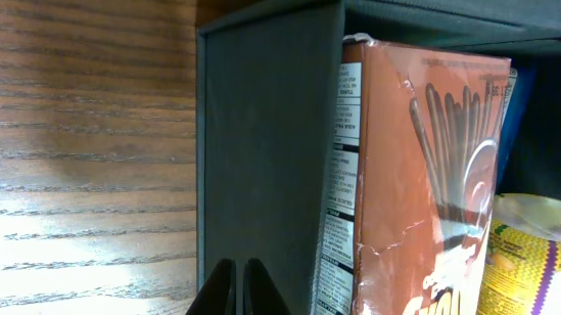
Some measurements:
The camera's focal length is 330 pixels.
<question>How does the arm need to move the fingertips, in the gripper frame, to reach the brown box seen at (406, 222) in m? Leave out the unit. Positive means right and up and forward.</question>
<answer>[0.044, 0.021, -0.003]</answer>
